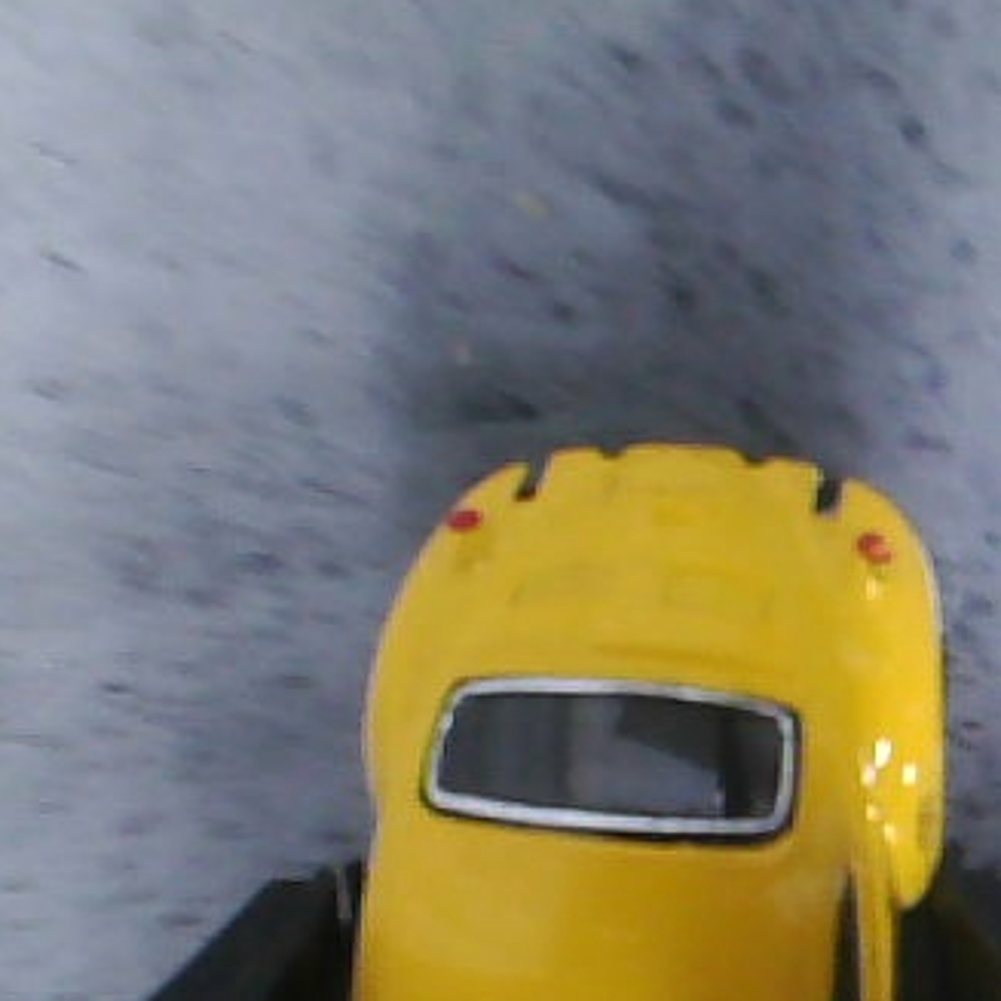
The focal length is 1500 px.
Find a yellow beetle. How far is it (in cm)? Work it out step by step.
Location: (659, 690)
Edges: (362, 930), (894, 955)
Size in the image = sqrt((894 - 362)^2 + (955 - 930)^2) = 533 px
Actual size: about 3.8 cm
Distance from the camera = focal length * actual size / size in the image = 1500 * 3.8 / 533 = 10.7 cm
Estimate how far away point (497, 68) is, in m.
0.148
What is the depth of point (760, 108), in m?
0.143
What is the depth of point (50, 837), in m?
0.176
